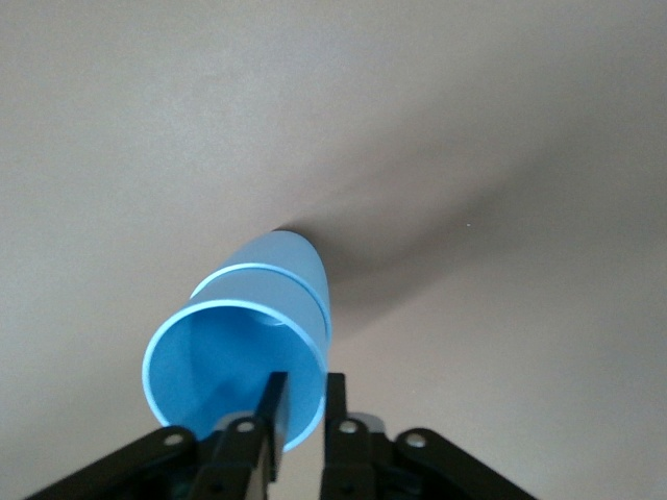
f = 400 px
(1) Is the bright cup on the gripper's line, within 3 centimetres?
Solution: nope
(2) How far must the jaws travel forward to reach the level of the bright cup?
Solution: 10.3 centimetres
